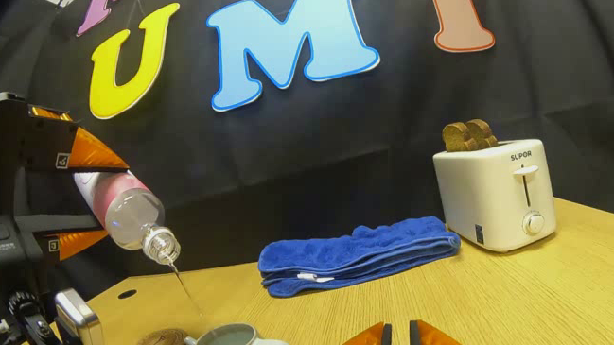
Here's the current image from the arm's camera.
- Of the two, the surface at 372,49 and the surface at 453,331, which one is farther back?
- The surface at 372,49
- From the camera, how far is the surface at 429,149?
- ~596 mm
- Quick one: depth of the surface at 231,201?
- ~675 mm
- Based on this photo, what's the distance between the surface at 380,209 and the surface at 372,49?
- ~394 mm
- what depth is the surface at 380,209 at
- ~621 mm
